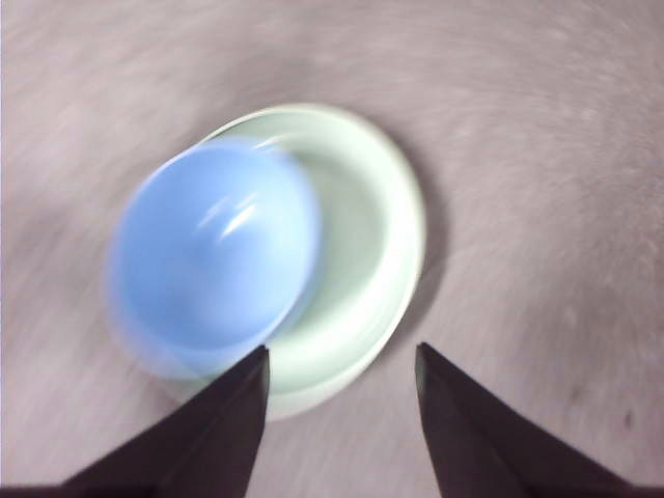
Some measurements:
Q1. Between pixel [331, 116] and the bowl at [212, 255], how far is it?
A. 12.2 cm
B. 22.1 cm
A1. A.

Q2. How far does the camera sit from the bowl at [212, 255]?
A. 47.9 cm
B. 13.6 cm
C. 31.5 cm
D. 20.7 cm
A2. C.

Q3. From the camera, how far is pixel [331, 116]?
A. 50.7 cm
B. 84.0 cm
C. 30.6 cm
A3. C.

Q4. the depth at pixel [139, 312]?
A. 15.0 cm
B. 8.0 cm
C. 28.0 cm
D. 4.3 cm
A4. C.

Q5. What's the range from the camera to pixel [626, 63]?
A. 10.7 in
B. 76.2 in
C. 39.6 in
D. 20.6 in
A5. A.

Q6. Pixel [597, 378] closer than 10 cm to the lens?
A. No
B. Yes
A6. A.

